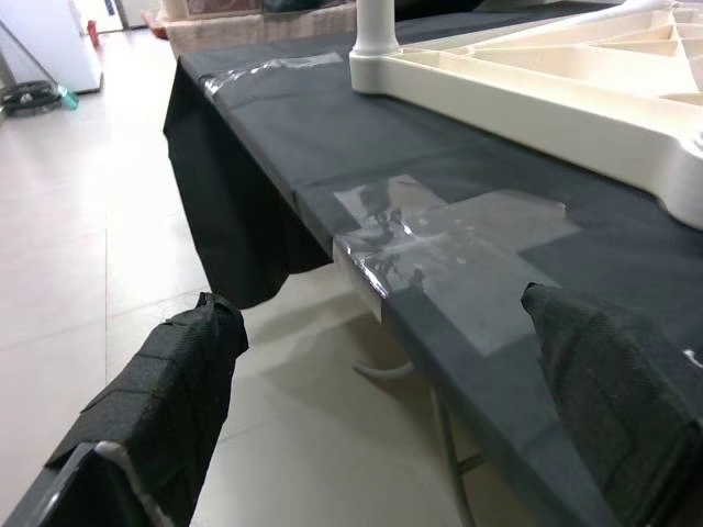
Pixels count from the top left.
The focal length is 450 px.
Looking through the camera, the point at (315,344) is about 1.108m away.
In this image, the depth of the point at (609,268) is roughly 0.196m.
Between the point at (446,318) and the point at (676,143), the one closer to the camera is the point at (446,318).
